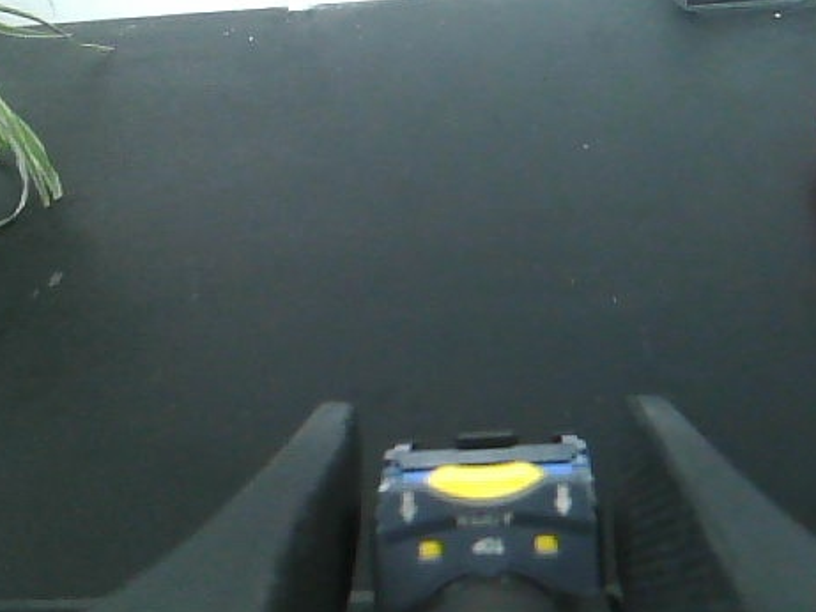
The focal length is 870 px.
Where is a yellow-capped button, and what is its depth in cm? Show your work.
Pixel: (505, 478)
Opposite edges: (429, 484), (540, 478)
Size in pixels = √((540 − 429)² + (484 − 478)²) = 111 px
True size ≈ 1.5 cm
Depth = focal length × true size / size in pixels = 870 × 1.5 / 111 = 11.8 cm
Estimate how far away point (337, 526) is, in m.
0.096
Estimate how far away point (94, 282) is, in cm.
63.3
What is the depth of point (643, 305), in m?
0.555
